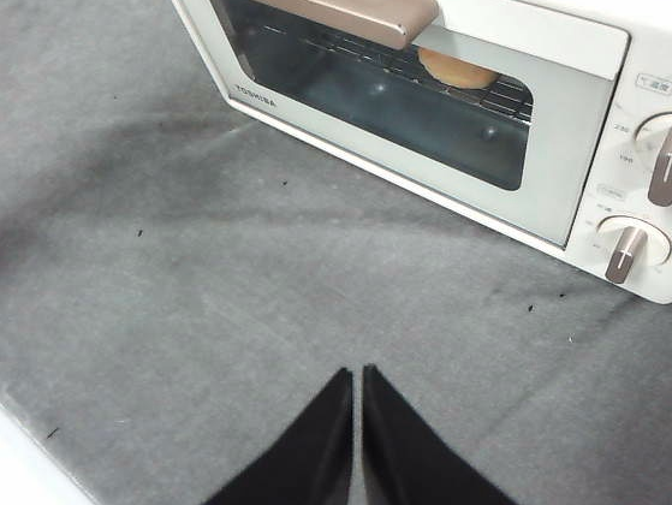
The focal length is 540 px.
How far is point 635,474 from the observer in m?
0.296

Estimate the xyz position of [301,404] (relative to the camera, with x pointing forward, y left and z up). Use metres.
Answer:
(0.355, 0.023, -0.099)

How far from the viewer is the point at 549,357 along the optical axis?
33.7 centimetres

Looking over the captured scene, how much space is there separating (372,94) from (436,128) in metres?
0.065

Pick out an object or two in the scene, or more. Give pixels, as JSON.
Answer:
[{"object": "oven", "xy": [501, 100]}]

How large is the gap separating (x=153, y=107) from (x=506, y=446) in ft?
1.415

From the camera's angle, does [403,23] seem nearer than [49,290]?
Yes

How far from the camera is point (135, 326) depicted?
16.14 inches

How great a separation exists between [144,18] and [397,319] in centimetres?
45.9

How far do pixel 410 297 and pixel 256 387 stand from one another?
12.2 cm

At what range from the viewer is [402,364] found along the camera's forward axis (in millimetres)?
354

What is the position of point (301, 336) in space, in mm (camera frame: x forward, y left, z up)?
(379, 24, -59)

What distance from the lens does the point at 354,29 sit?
0.803ft

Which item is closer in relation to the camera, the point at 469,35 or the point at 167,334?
the point at 469,35

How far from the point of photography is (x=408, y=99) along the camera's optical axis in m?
0.435

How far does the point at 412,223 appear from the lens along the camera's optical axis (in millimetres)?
407

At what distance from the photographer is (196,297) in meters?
0.412

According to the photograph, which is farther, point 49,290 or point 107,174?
point 107,174
